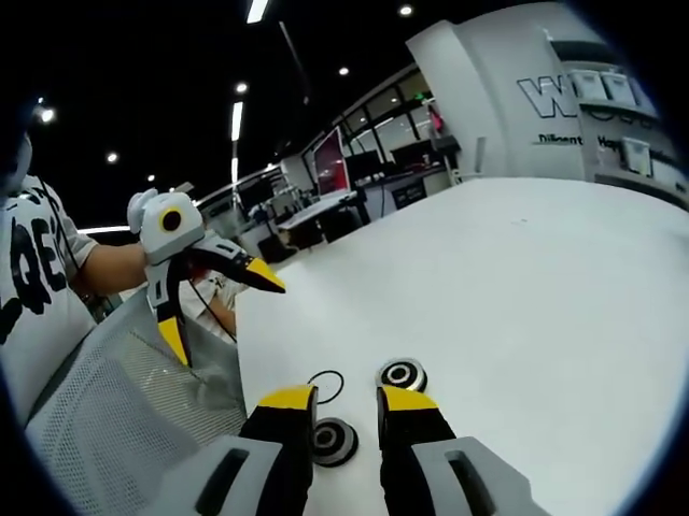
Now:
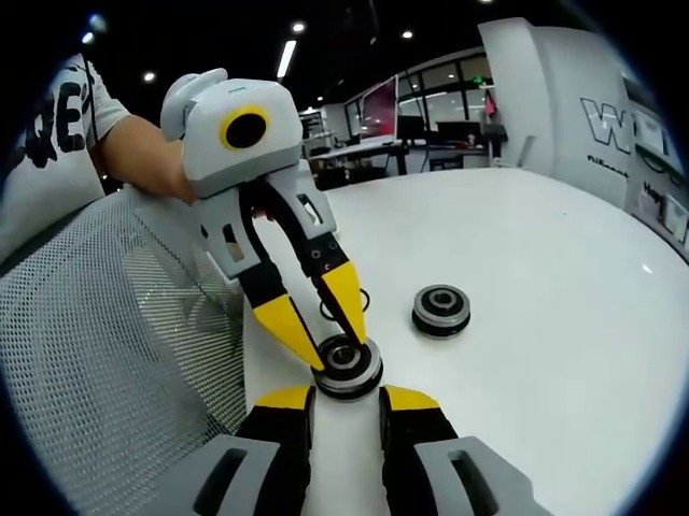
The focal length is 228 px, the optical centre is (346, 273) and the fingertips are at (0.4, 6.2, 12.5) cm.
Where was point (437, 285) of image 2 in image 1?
[396, 360]
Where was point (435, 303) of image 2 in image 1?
[393, 380]
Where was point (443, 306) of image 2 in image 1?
[399, 381]
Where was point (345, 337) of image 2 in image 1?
[323, 422]
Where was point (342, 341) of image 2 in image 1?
[322, 425]
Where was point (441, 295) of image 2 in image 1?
[398, 370]
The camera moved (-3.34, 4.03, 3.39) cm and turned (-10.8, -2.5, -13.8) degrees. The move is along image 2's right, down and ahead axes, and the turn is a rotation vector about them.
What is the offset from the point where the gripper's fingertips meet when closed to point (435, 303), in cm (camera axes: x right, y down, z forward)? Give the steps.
Same point in image 1: (393, 380)
Lens distortion: small
Corrected for the turn = (393, 380) rotated by (10.8, 2.5, 13.8) degrees = (379, 341)
Parallax in x = 379 - 435 = -56 px
Pixels from centre = 379 - 346 = 33 px
Depth = (focal length × move right - pixels from centre × move ahead) / parallax = (228 × (-3.34) - 33 × 3.39) / (-56) = (-761.52 - 111.87) / (-56) = -873.39 / (-56) = 15.6 cm
Right of the camera ≈ 6.5 cm
Down from the camera ≈ 2.2 cm
From the fingertips = (right, down, depth) - fingertips = (6.5, 2.2, 15.6) - (0.4, 6.2, 12.5) = (6.1, -4.0, 3.1) cm
Between the fingers? no
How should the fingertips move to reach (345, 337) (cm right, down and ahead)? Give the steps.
Same point in image 1: (323, 422)
Lens distortion: too large to triangulate
Depth ≈ 13.8 cm
Right of the camera = (x - centre x) × depth / focal length = (345 - 346) × 13.8 / 228 = -0.1 cm
Down from the camera = (y - centre y) × depth / focal length = (337 - 273) × 13.8 / 228 = 3.9 cm
From the fingertips = (right, down, depth) - fingertips = (-0.1, 3.9, 13.8) - (0.4, 6.2, 12.5) = (-0.5, -2.3, 1.3) cm
Between the fingers? no
